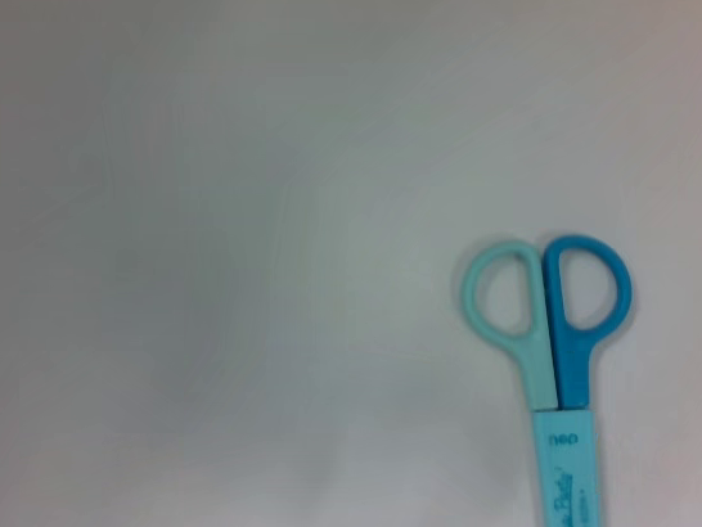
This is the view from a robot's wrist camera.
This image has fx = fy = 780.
Find the real distance, not the image one, between the surface at (530, 161) and the surface at (687, 99). Use a full sentence.
Answer:
The surface at (687, 99) lies at a distance from the surface at (530, 161) of about 5.5 cm.
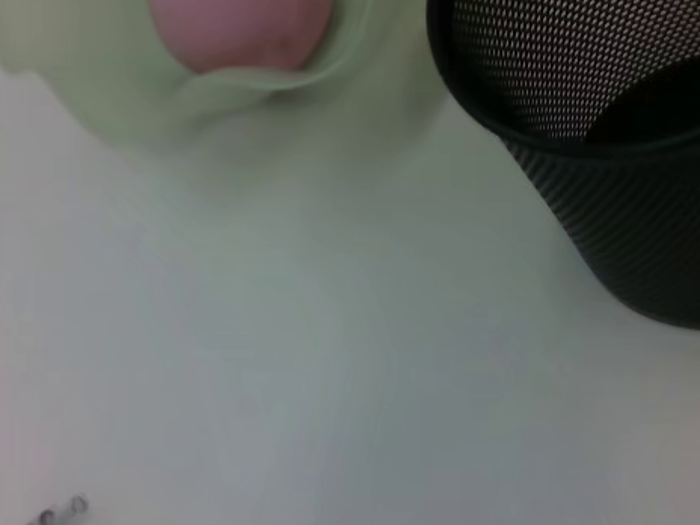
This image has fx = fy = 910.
Find the real distance, not the image one, between the surface at (675, 186) and the surface at (454, 367). Use a full sentence.
Answer:
The surface at (454, 367) lies at a distance from the surface at (675, 186) of about 11.3 cm.
